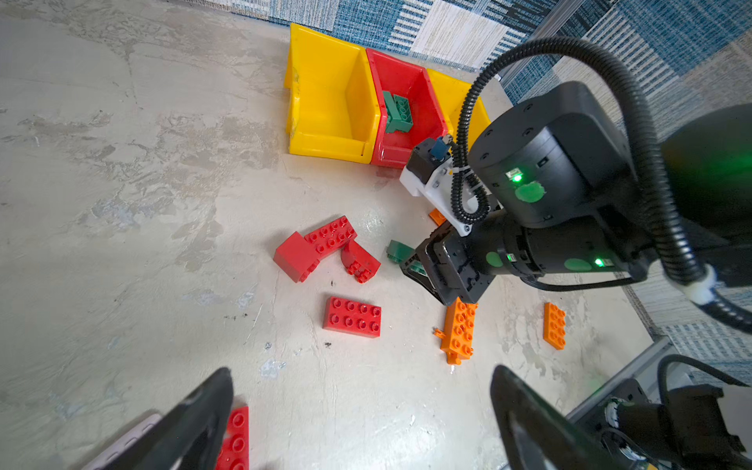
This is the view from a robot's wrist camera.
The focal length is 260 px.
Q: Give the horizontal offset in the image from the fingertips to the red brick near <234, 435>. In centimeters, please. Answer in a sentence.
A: The sideways correction needed to align the end effector with the red brick near <234, 435> is 10.4cm left.
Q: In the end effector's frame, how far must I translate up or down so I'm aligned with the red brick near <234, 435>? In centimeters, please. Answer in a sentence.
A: The TCP, moving up or down in the gripper's frame to center on the red brick near <234, 435>, needs to go 15.6cm down.
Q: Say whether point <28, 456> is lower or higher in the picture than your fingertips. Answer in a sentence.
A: In the picture, point <28, 456> appears lower than the fingertips.
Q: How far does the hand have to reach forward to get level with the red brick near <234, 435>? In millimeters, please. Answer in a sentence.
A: In the pointing direction, the distance still to close between the jaws and the red brick near <234, 435> is 63mm.
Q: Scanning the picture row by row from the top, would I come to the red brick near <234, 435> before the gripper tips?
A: No.
